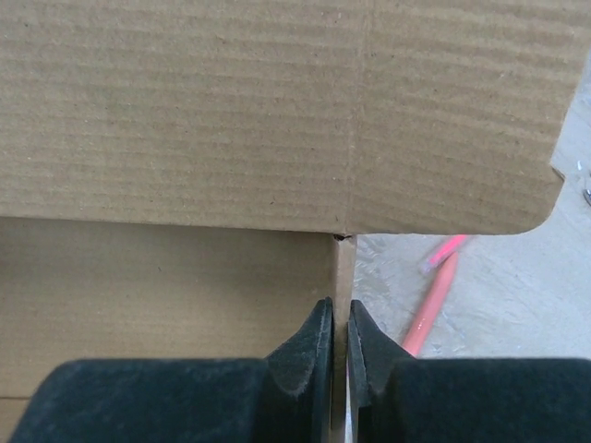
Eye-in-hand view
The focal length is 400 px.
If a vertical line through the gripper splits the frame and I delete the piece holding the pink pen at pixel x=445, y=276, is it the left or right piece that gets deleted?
right

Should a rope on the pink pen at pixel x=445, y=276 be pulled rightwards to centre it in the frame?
no

